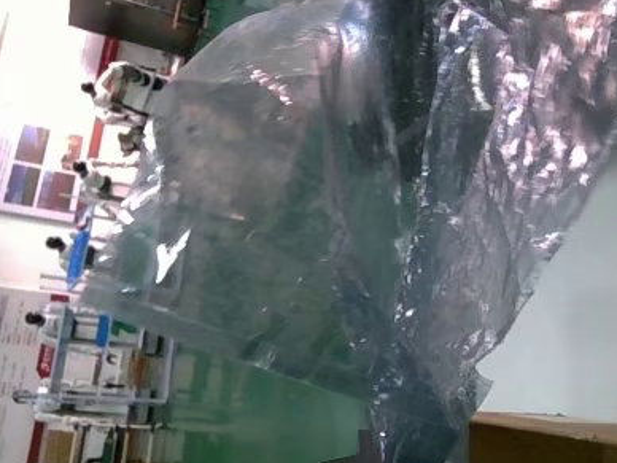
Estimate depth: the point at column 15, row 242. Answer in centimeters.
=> About 644 centimeters.
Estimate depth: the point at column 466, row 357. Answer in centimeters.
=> About 14 centimeters.
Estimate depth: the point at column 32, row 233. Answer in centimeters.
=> About 650 centimeters.
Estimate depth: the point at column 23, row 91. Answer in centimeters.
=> About 670 centimeters.
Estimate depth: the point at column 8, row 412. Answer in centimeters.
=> About 606 centimeters.
